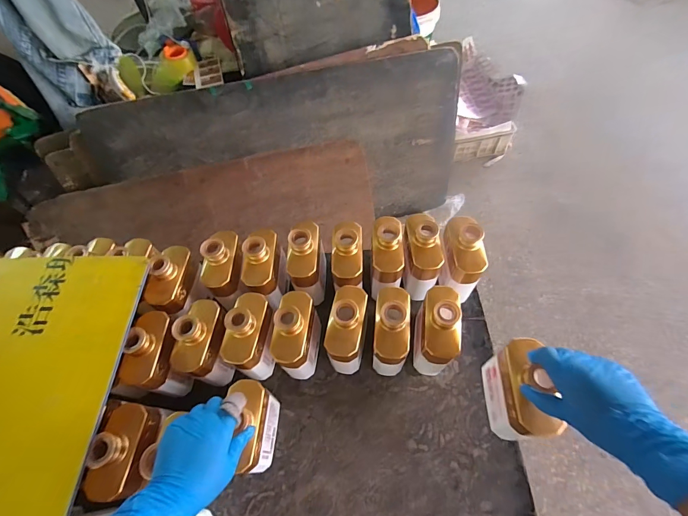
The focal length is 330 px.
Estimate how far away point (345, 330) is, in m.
0.533
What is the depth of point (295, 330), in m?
0.529
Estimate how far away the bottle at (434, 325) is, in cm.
54.6
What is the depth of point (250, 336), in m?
0.530
